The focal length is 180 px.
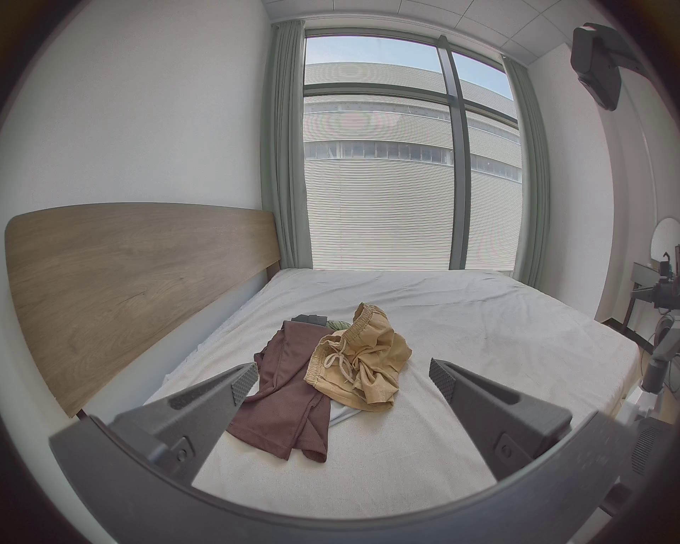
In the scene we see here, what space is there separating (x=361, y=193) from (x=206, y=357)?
150.7cm

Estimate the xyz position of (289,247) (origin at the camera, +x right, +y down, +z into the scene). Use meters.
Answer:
(-0.407, -0.197, 1.449)

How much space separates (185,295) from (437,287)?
49.68 inches

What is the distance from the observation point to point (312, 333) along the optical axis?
0.55m

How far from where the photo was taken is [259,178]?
1.27m

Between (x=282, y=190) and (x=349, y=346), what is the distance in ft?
4.16

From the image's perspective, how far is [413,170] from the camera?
142.9 centimetres

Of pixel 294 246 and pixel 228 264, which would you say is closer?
pixel 228 264

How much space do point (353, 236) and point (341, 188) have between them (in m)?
0.42

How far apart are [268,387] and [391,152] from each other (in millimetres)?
1771

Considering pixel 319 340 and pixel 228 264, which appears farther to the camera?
pixel 228 264

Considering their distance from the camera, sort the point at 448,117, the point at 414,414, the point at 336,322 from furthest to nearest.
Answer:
the point at 448,117
the point at 336,322
the point at 414,414

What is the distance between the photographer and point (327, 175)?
144.9 centimetres

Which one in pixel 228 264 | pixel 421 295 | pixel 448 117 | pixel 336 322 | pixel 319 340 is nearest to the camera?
pixel 319 340

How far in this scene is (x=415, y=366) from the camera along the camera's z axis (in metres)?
0.47

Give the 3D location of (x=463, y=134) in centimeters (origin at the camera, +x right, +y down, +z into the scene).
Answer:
(109.4, -122.9, 119.5)

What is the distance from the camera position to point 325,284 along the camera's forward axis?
112.9cm

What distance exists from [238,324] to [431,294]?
96.1 cm

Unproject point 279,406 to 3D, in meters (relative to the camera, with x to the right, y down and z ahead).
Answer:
(-0.126, 0.278, 0.317)

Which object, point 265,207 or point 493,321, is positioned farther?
point 265,207

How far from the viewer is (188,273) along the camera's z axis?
52.7cm

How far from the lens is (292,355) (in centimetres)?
47.0

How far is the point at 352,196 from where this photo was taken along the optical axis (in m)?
1.49
